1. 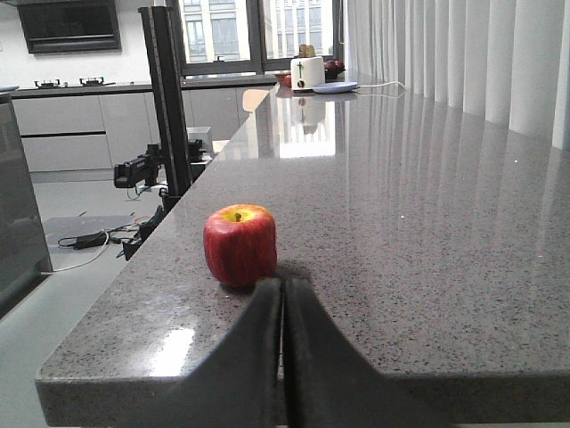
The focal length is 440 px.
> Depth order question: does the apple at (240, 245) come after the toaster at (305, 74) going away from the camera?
no
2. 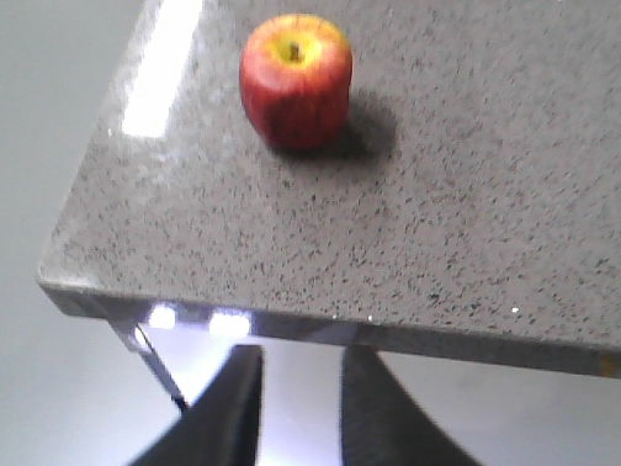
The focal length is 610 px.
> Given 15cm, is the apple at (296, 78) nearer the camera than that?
no
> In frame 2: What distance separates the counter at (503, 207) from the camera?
Depth: 34.9cm.
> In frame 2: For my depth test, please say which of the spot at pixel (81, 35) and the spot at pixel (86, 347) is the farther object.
It's the spot at pixel (81, 35).
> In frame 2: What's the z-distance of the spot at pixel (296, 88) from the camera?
That's 32.1cm.
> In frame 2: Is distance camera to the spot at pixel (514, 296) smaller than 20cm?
no
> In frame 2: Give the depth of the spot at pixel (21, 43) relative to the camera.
The spot at pixel (21, 43) sits about 169.3cm away.
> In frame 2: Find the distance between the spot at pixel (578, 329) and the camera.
30.8cm or so.
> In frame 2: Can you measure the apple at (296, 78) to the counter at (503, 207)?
~13.9cm
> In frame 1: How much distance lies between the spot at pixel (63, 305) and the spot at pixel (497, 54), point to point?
Straight line: 201.9cm.
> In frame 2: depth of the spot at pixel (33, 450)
About 110.6cm.
